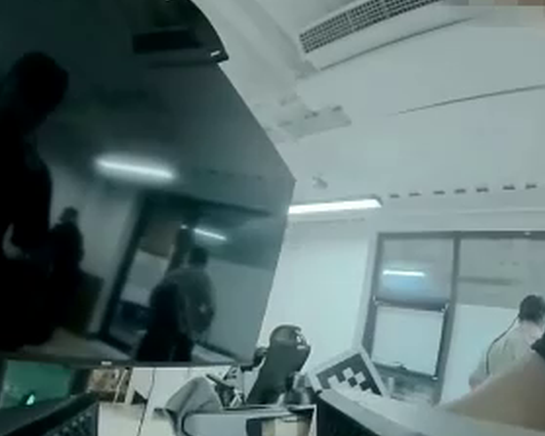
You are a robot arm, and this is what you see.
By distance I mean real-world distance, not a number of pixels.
range the spot at pixel (280,347) to the spot at pixel (174,26): 1.84 metres
distant one of the spot at pixel (292,61), the spot at pixel (295,145): the spot at pixel (295,145)
sensor-to-spot at pixel (280,347) distance: 1.86 metres
3D distance between the spot at pixel (292,61) and the spot at pixel (254,102): 0.57 metres
the spot at pixel (206,32) vs the spot at pixel (174,26) depth delta: 0.15 metres
depth to the spot at pixel (258,378): 1.80 metres
